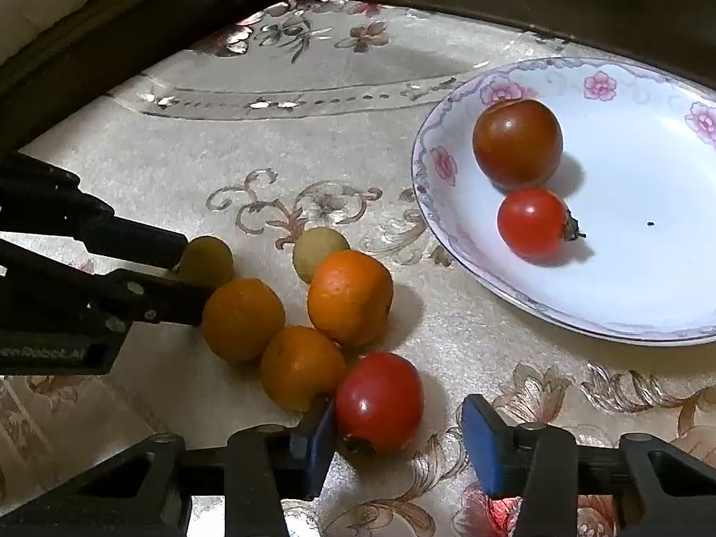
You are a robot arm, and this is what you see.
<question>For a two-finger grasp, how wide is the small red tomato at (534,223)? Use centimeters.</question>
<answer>2.8cm</answer>
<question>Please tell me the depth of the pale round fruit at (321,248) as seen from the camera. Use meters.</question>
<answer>0.192m</answer>
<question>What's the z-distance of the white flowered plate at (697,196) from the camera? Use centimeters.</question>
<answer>20.1cm</answer>
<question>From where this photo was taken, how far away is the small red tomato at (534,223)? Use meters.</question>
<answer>0.178m</answer>
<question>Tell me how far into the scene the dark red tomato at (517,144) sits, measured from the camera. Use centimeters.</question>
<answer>19.2cm</answer>
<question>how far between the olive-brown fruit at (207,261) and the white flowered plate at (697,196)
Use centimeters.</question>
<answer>23.0cm</answer>
